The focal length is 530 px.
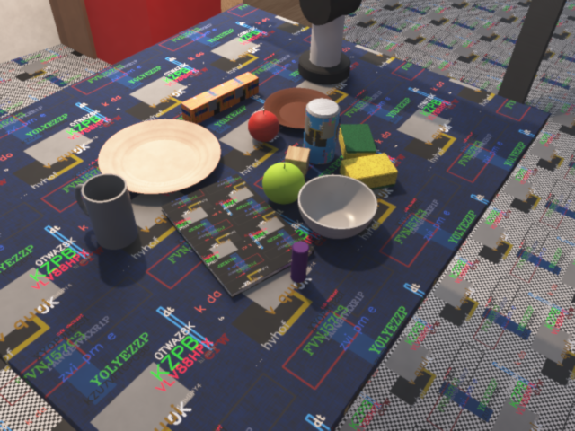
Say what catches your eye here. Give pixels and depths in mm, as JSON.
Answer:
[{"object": "bowl", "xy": [337, 206], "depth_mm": 986}, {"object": "sponge", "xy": [371, 171], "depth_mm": 1016}, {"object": "cylinder", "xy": [299, 261], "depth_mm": 824}]

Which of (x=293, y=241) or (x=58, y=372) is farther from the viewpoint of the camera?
(x=293, y=241)

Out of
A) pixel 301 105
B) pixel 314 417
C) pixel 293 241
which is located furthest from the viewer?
pixel 301 105

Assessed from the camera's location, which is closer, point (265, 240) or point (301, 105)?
point (265, 240)

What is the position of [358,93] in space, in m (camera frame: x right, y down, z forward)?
(0.173, -0.298, 1.286)

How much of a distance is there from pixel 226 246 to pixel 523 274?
163.1 centimetres

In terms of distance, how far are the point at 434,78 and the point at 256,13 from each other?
0.586 m

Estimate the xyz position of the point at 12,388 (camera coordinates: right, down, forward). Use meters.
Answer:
(-0.890, 0.559, 1.700)

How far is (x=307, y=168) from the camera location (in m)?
1.066

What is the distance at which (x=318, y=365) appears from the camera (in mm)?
757

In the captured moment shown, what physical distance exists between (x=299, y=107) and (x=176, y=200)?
41.1 cm

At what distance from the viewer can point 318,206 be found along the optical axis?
979mm

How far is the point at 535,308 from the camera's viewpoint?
200.7 centimetres

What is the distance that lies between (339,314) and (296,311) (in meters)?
0.068

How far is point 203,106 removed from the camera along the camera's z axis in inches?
45.54

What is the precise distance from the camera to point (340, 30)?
1247mm

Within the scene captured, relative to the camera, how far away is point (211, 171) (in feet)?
3.359

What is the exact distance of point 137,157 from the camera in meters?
1.072
